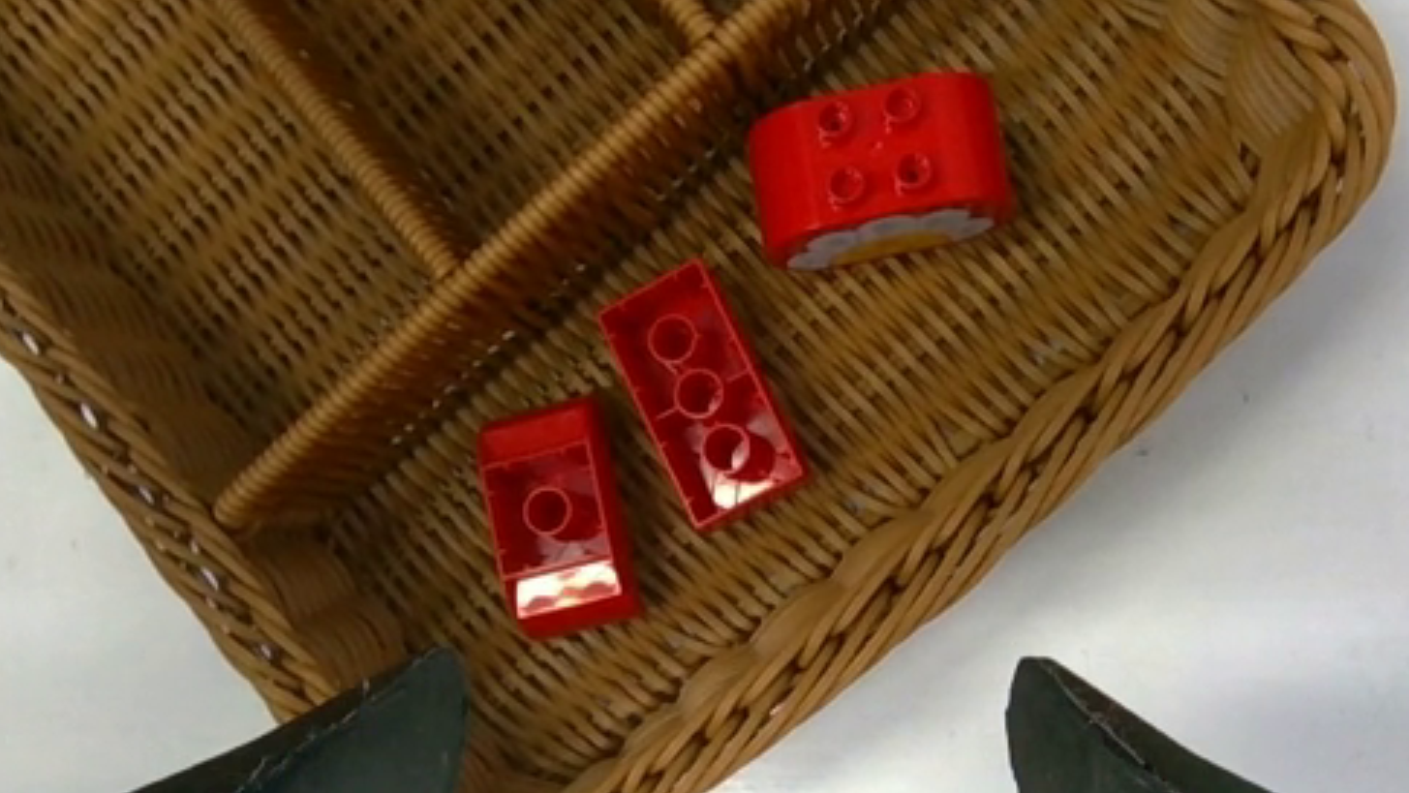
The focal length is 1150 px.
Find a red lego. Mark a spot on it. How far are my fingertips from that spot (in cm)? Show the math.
Where the fingertips would meet: at (731, 685), depth ≈ 14.9 cm
Red lego: at (887, 169), depth ≈ 27.0 cm
Ahead = object depth − fingertip depth = 27.0 − 14.9 = 12.1 cm
Right of the fingertips ≈ 3.2 cm
Down from the fingertips ≈ -10.7 cm
Straight-line distance = √(ahead² + right² + down²) = √(12.1² + 3.2² + (-10.7)²) = 16.5 cm
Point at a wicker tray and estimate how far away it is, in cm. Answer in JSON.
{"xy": [289, 149], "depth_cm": 33.5}
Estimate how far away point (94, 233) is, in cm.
34.1
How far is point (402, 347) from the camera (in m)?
0.275
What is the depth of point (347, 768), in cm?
11.0
